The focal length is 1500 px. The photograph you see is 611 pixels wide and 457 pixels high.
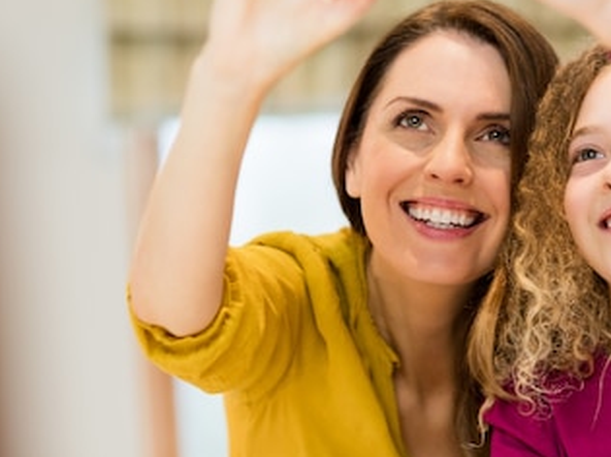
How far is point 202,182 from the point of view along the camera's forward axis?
1.07m

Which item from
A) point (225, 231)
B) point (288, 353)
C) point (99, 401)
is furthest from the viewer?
point (99, 401)

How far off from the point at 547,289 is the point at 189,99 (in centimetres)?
34

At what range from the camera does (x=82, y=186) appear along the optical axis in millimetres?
3316

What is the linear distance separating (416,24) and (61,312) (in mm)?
2044

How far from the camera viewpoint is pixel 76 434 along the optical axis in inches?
129

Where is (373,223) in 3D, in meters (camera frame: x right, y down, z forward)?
(0.06, 0.00, 1.33)

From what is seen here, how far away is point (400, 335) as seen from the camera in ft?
4.48

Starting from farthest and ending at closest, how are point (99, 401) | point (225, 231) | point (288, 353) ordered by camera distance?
1. point (99, 401)
2. point (288, 353)
3. point (225, 231)

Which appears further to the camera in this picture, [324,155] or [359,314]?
[324,155]

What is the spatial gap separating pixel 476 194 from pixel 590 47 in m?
0.16

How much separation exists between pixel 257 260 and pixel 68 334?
80.9 inches

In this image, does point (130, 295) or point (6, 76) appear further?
point (6, 76)

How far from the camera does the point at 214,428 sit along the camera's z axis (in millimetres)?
3288

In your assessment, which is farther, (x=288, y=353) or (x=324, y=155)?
(x=324, y=155)

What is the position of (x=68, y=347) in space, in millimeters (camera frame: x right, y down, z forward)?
(-510, 257, 3283)

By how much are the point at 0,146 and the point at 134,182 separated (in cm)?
30

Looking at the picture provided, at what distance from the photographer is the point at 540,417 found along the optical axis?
1184 mm

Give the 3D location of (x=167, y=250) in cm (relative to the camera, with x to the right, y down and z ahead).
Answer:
(-10, 2, 109)

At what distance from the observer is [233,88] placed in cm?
103

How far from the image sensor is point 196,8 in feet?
10.8

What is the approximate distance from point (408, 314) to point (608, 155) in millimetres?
276

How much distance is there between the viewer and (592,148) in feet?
3.88
